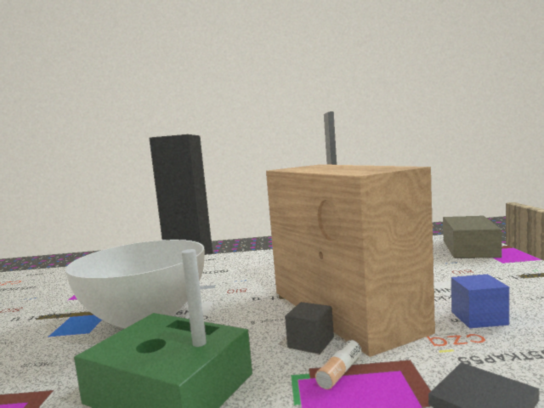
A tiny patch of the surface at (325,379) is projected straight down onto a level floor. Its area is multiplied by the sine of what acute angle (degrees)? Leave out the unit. 0
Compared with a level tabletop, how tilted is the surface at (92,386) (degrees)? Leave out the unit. 90
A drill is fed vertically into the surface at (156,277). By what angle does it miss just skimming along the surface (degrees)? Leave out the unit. 3
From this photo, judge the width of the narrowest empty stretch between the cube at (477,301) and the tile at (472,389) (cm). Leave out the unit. 7.5
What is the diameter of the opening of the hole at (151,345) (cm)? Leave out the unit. 2.2
